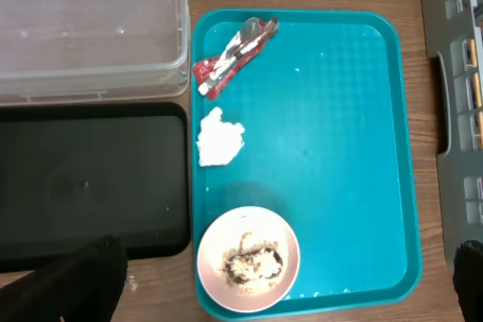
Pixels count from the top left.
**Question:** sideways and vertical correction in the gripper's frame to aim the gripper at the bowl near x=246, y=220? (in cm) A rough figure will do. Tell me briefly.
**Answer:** The gripper should go 6 centimeters left and 22 centimeters down.

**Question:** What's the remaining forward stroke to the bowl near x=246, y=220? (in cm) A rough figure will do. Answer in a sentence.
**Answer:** Projected onto the approach axis, the distance from the fingertips to the bowl near x=246, y=220 comes to 27 centimeters.

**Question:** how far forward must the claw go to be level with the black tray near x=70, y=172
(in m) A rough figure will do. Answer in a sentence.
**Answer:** The approach depth from the fingertips to the black tray near x=70, y=172 is about 0.29 meters.

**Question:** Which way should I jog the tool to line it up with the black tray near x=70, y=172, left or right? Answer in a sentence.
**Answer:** Relative to the gripper, the black tray near x=70, y=172 is on the left.

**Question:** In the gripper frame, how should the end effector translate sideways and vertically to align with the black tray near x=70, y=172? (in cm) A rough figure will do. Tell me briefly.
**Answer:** You'd move 28 centimeters left and 16 centimeters down.

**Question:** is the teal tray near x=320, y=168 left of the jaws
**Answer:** Nope

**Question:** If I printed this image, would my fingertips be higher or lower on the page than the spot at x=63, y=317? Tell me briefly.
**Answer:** The fingertips are higher in the image.

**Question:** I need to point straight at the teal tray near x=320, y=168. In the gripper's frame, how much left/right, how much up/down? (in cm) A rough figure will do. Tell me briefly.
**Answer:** Move the gripper 4 centimeters right and 19 centimeters down.

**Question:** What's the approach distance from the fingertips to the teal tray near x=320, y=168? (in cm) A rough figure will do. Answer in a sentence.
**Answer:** The approach-axis offset between the TCP and the teal tray near x=320, y=168 is 34 centimeters.

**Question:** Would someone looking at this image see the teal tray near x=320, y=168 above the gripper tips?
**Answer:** Yep.

